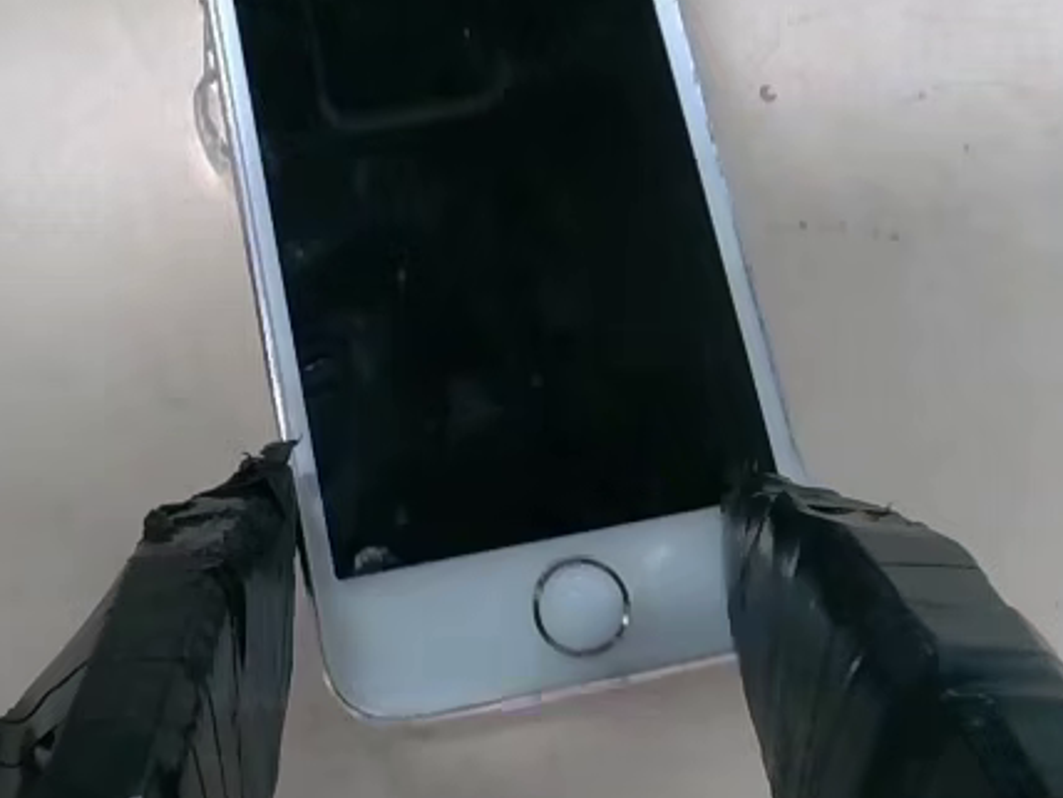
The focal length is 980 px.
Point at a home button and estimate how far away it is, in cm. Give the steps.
Location: (579, 597)
Opposite edges: (582, 558), (582, 655)
Span in pixels = 655 - 558 = 97 px
Physical span: about 1.0 cm
Depth = focal length * physical span / span in pixels = 980 * 1.0 / 97 = 10.1 cm
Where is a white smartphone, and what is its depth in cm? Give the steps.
Location: (525, 376)
Opposite edges: (256, 291), (727, 201)
Span in pixels = sqrt((727 - 256)^2 + (291 - 201)^2) = 480 px
Physical span: about 5.7 cm
Depth = focal length * physical span / span in pixels = 980 * 5.7 / 480 = 11.6 cm
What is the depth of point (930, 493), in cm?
11.9
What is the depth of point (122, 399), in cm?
12.1
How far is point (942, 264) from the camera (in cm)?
12.5
